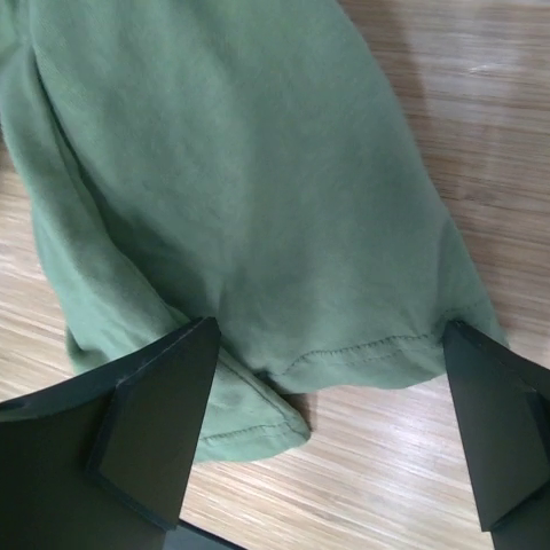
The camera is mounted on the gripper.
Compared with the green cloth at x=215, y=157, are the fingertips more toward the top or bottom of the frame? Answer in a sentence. The fingertips are closer to the bottom edge than the green cloth at x=215, y=157.
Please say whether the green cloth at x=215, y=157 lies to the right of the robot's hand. Nope.
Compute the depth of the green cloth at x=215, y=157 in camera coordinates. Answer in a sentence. The green cloth at x=215, y=157 appears at a camera distance of 149 millimeters.
